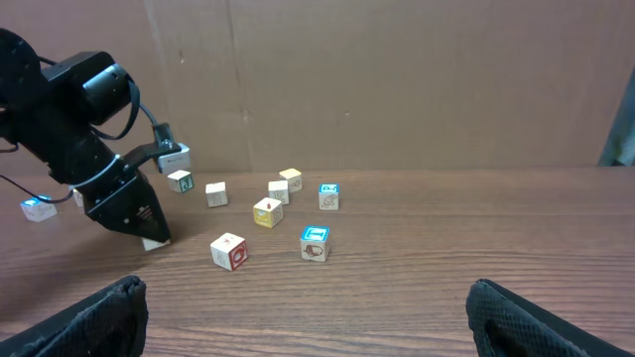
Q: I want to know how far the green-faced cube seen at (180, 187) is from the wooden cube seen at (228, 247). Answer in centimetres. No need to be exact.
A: About 25 cm apart.
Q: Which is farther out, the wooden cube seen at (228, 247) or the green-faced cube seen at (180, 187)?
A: The more distant is the green-faced cube.
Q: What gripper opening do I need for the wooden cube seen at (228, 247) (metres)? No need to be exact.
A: 0.05 m wide.
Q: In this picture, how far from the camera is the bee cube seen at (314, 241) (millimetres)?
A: The bee cube seen at (314, 241) sits about 383 mm away.
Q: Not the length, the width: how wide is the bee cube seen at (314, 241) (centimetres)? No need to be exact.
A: Around 3 cm across.
